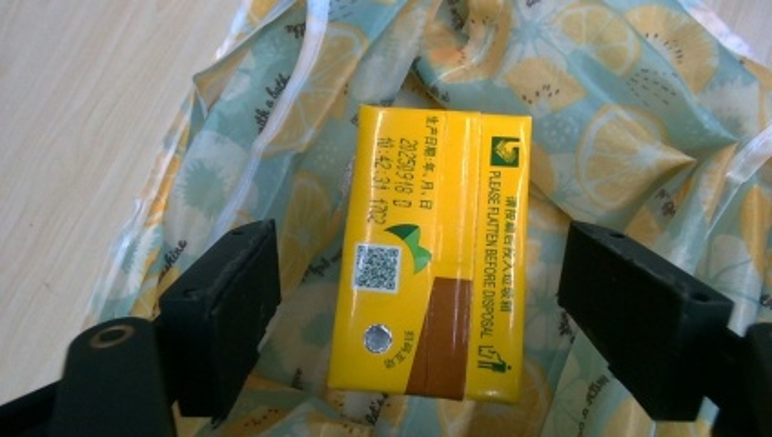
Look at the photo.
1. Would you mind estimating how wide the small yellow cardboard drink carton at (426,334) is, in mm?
38 millimeters
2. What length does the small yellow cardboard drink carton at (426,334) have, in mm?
62 millimeters
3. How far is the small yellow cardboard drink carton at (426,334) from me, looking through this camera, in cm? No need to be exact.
8 centimeters
